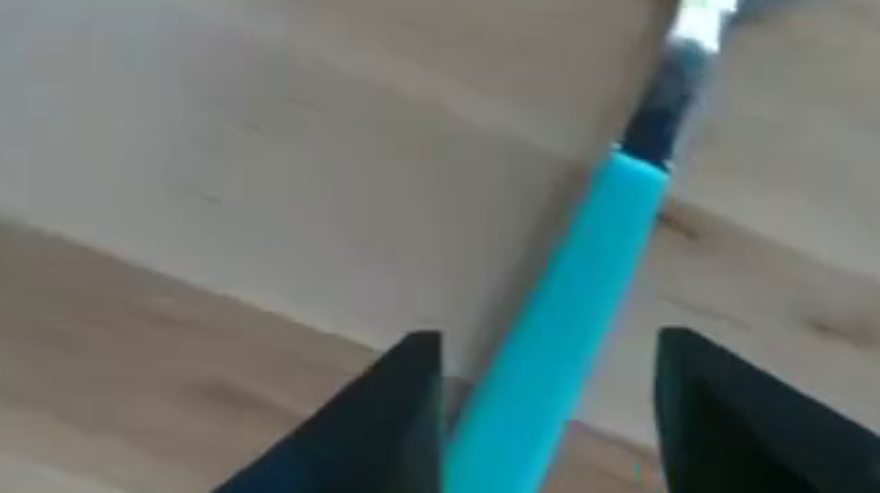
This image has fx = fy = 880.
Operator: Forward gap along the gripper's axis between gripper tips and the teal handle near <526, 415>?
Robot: 3.0 centimeters forward.
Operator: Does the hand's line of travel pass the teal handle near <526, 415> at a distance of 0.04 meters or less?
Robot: yes
